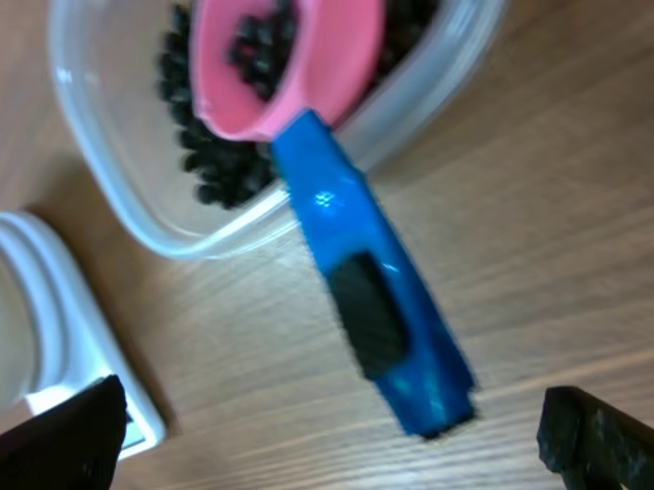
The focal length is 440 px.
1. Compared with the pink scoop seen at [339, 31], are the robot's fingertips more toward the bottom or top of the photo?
Bottom.
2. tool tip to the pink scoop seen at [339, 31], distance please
Approximately 96 mm.
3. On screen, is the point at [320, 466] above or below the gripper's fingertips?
Below.
